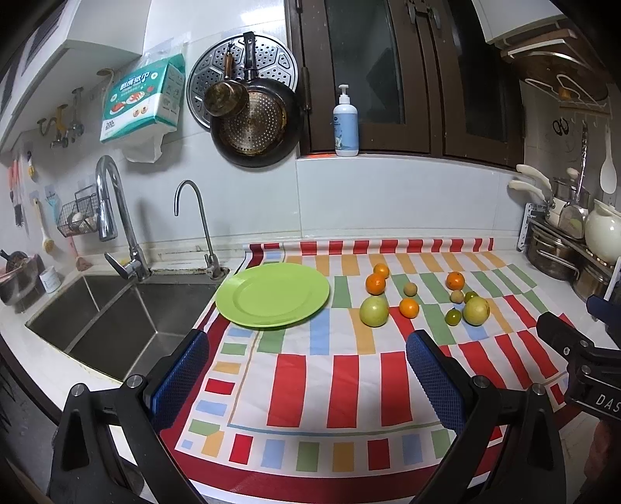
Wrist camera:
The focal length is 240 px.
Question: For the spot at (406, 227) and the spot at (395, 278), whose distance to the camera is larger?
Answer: The spot at (406, 227), I'd say.

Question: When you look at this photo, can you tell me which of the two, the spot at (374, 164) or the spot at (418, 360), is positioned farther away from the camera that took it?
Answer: The spot at (374, 164) is the farther one.

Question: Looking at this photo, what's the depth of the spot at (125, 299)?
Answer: Estimated at 51.6 cm.

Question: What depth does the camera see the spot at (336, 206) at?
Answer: 57.8 cm or so.

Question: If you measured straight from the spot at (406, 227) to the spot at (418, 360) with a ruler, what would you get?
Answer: Roughly 55.5 cm in a straight line.

